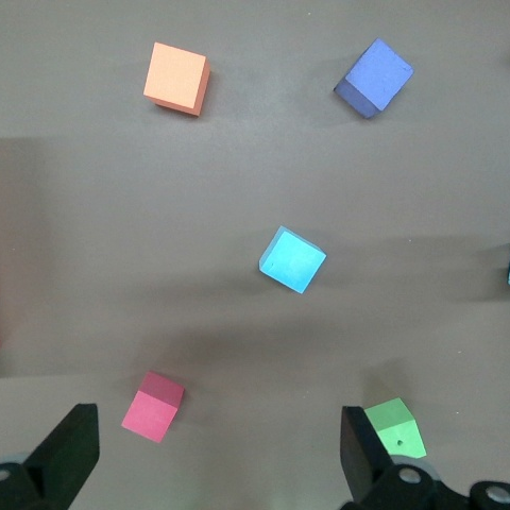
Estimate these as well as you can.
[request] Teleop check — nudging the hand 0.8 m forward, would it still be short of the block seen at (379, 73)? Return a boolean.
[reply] false
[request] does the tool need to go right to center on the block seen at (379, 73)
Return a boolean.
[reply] true
